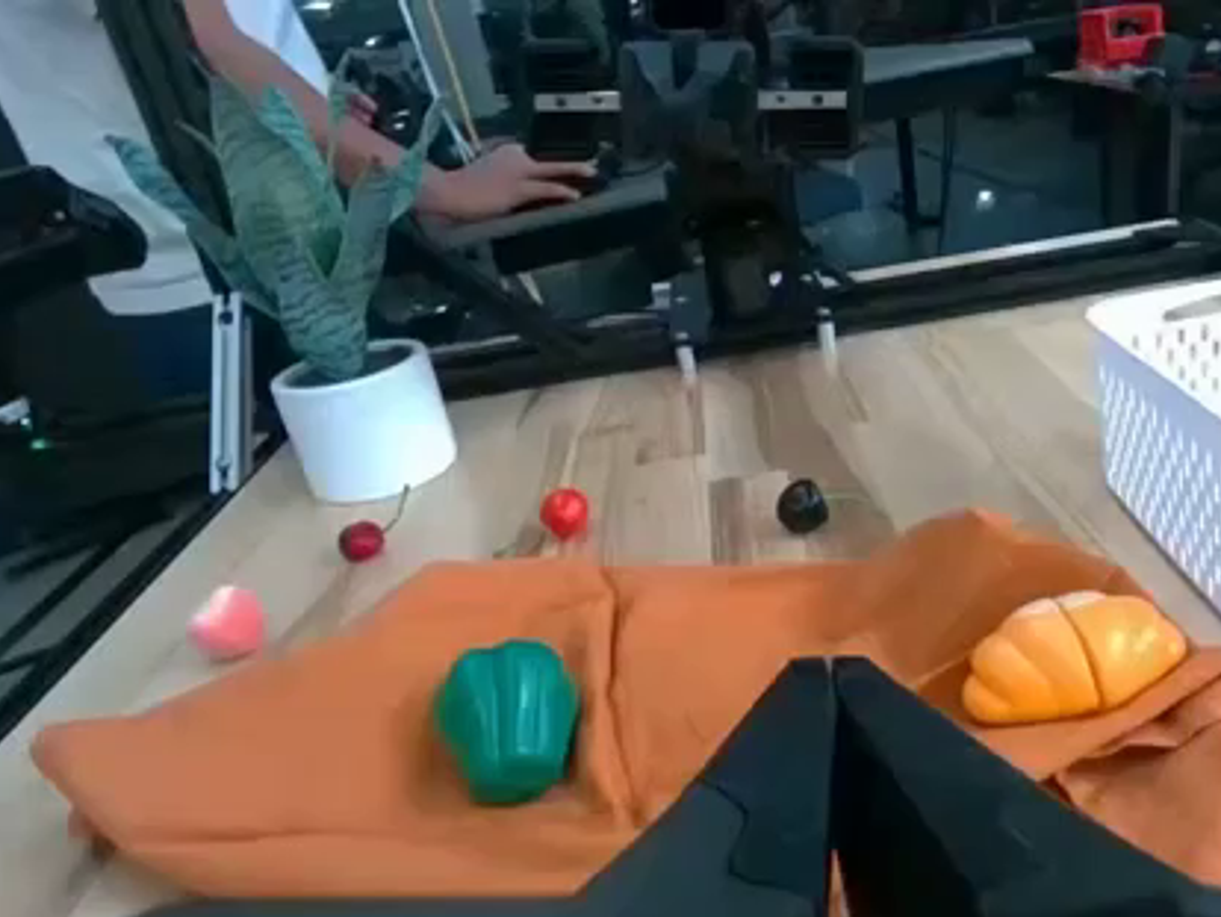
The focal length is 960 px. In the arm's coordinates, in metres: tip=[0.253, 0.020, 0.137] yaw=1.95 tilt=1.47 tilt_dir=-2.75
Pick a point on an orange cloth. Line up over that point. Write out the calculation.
Orange cloth: at (278, 791)
Where the gripper would land: below the image
Gap right in the image ≈ -0.189 m
Gap up in the image ≈ 0.156 m
Image right, in the arm's axes = (cos(yaw), sin(yaw)) = (cos(1.95), sin(1.95)) = (-0.370, 0.929)
Image up, in the arm's axes = (-sin(yaw), cos(yaw)) = (-0.929, -0.370)
Move = gap right × image right + gap up × image up = -0.189 × (-0.370, 0.929) + 0.156 × (-0.929, -0.370) = (-0.075, -0.233) m
Target = tip + move = (0.253, 0.020) + (-0.075, -0.233) = (0.178, -0.213) m
Distance to move = √((-0.075)² + (-0.233)²) = 0.245 m
Already lined up (within 0.02 m)? 0.245 ≥ 0.02, so no
